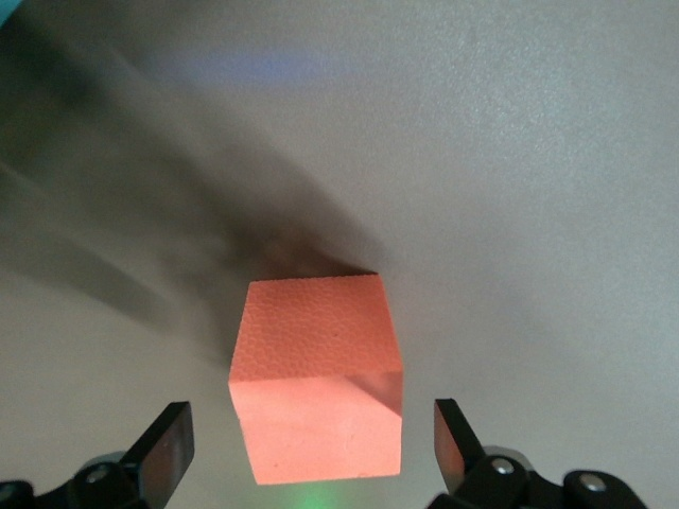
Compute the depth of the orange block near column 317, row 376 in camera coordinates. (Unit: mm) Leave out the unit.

132

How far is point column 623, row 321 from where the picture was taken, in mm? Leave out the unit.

207

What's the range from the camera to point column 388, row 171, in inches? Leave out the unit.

6.3

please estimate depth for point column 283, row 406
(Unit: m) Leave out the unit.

0.138

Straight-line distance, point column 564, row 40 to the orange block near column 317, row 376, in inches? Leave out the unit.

5.5

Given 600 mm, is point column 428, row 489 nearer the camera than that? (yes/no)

yes

